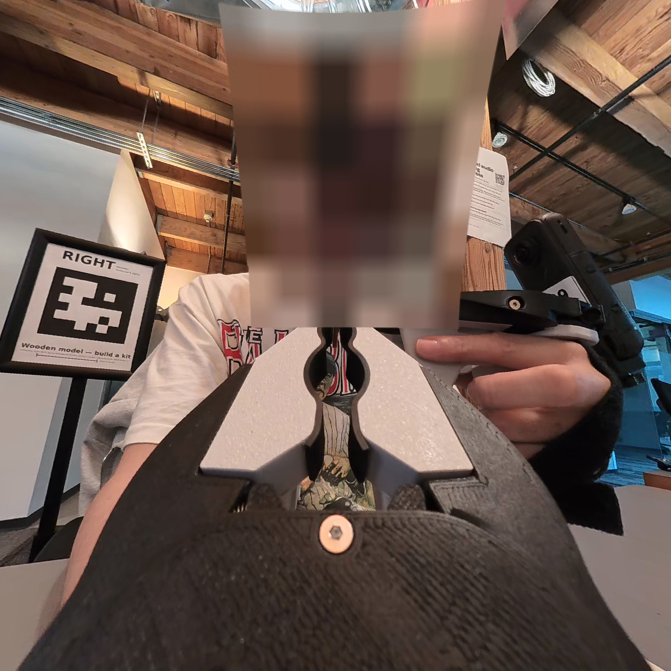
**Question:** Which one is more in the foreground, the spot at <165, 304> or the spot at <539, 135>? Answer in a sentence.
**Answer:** The spot at <539, 135> is closest.

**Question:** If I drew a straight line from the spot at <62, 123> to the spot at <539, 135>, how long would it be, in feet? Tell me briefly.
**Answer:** Just about 13.5 feet.

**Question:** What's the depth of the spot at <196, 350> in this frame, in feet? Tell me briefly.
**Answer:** 1.2 feet.

